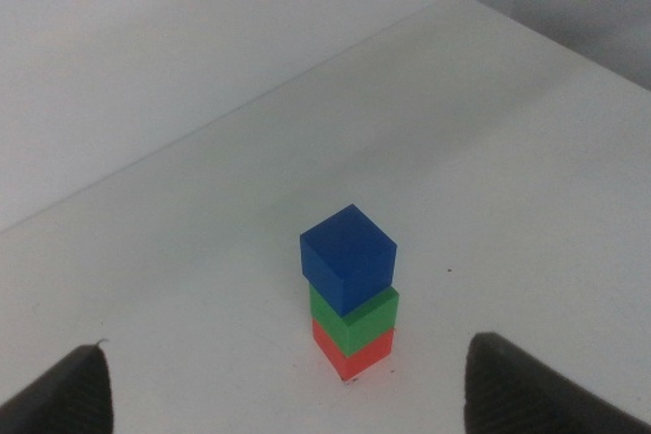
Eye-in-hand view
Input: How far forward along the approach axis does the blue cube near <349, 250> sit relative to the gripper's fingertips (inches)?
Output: Around 10.9 inches to go.
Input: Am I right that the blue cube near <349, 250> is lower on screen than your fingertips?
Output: No.
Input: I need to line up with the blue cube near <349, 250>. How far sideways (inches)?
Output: It's 2.1 inches to the right.
